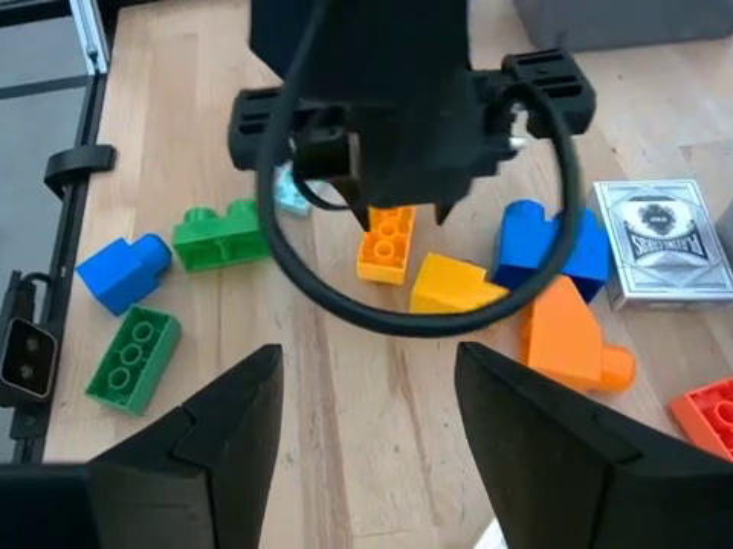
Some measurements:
Input: If you spun the picture half a turn, which of the green brick near column 122, row 386 or the blue brick near column 119, row 272 would sit lower in the frame?
Output: The blue brick.
Input: If the picture were flipped upside down, would the green brick near column 122, row 386 be below the blue brick near column 119, row 272?
Output: No.
